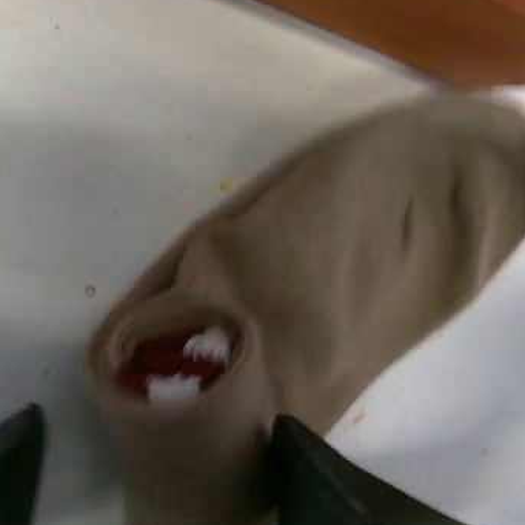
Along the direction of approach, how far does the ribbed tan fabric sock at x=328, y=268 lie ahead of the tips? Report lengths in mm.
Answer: 38
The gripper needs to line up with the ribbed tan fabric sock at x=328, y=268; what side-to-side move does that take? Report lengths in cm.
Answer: 4.5 right
